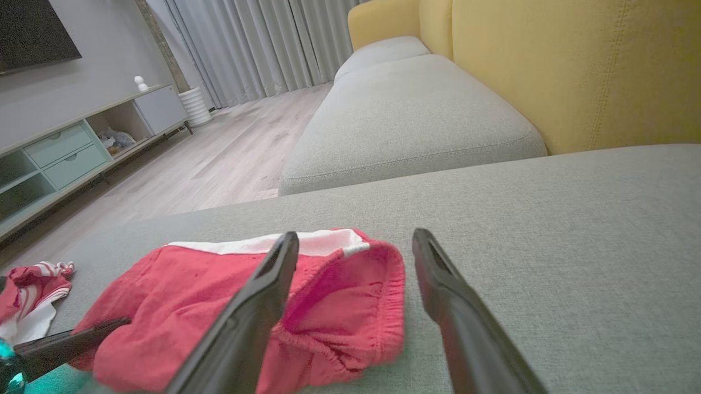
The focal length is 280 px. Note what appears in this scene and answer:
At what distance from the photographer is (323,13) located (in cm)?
318.5

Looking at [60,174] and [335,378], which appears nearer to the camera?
[335,378]

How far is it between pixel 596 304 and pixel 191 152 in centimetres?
261.8

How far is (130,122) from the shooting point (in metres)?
2.361

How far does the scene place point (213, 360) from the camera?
0.061 meters

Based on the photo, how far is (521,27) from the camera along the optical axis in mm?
627

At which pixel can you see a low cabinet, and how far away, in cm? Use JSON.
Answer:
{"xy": [60, 155], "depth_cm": 171.1}

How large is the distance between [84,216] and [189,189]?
0.744 m

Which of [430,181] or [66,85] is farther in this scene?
[66,85]

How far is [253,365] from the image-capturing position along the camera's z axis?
67 millimetres

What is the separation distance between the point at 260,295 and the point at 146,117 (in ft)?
9.523

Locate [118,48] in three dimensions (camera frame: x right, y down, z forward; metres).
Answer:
(-2.089, -1.345, 2.560)

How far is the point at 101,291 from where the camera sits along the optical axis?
1.112ft

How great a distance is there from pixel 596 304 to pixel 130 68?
3.560 meters

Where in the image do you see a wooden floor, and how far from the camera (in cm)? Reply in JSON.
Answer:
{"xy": [214, 161], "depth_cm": 195.3}

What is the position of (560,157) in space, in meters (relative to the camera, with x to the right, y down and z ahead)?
(0.279, -0.053, 0.373)

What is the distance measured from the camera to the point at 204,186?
1.612 metres

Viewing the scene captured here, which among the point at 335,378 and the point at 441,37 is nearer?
the point at 335,378

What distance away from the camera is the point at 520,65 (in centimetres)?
64.6
